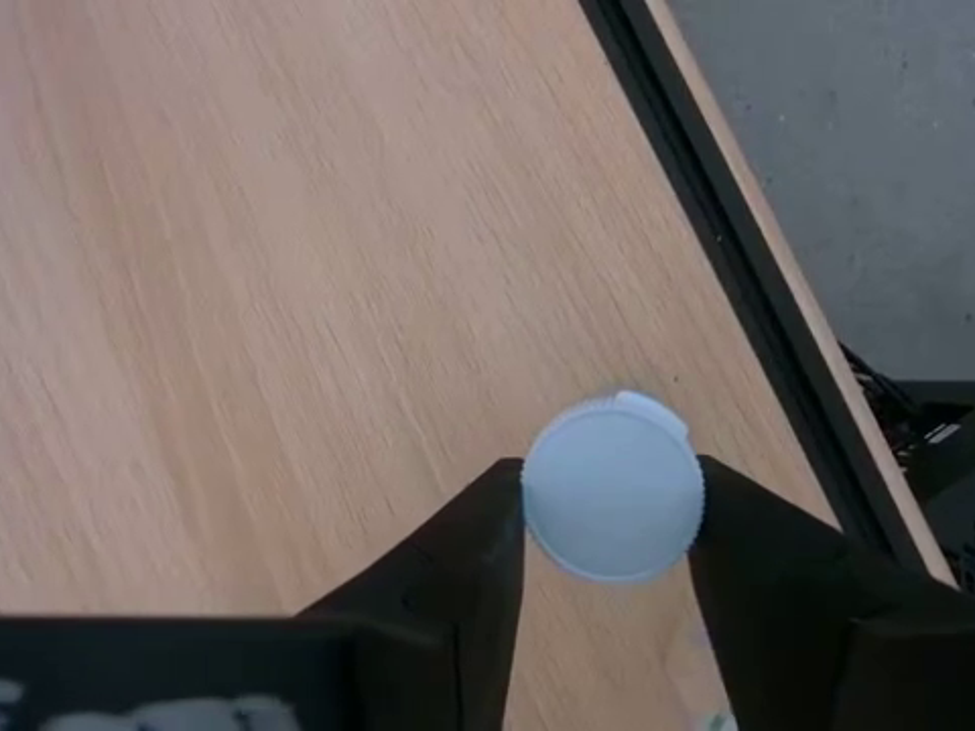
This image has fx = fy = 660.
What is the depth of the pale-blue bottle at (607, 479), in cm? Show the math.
Actual size ≈ 2.6 cm
Edges: (582, 402), (641, 581)
Apparent size = sqrt((641 - 582)^2 + (581 - 402)^2) = 188 px
Distance = focal length * actual size / apparent size = 660 * 2.6 / 188 = 9.1 cm
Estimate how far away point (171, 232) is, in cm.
16.1
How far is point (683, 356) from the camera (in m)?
0.154
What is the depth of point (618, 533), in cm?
9.1
